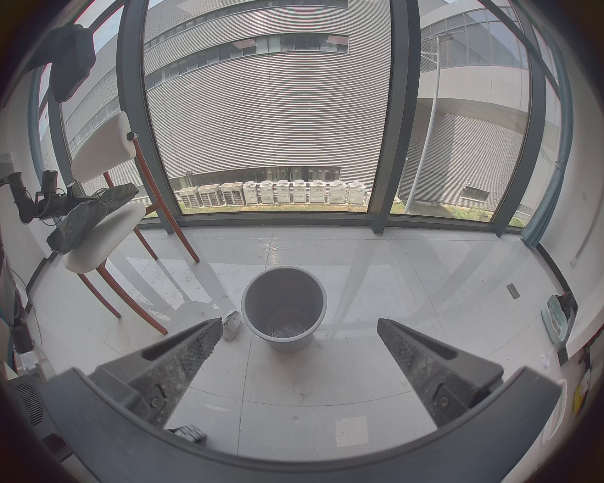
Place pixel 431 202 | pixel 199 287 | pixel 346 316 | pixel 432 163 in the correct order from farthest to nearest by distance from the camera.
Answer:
1. pixel 431 202
2. pixel 432 163
3. pixel 199 287
4. pixel 346 316

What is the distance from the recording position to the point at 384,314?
0.913 feet

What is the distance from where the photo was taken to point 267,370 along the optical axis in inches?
8.36

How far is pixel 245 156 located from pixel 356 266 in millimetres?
413

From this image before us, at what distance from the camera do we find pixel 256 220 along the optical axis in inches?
19.12

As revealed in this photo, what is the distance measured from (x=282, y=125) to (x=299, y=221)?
0.878ft

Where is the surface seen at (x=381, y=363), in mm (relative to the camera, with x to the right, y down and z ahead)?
(130, 197, 211)

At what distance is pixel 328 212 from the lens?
1.642 ft

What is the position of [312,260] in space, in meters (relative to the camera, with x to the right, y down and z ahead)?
(0.026, 0.044, 0.389)

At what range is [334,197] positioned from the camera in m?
0.484

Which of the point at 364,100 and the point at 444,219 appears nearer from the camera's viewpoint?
the point at 364,100

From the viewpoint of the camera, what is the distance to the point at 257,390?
188 mm

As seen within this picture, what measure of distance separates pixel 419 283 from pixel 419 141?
38.4cm

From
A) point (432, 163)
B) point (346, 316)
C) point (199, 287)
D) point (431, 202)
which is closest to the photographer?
point (346, 316)

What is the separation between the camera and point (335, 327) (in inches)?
10.48

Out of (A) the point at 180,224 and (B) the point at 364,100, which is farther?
(A) the point at 180,224

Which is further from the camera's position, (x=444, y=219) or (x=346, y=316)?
(x=444, y=219)

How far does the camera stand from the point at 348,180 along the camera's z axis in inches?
17.53

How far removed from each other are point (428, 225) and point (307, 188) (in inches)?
17.23

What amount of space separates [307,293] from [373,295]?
161mm

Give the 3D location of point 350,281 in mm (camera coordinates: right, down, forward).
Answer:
(106, 84, 341)

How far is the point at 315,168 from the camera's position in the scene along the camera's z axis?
0.428m

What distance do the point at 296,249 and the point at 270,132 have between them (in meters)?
0.310
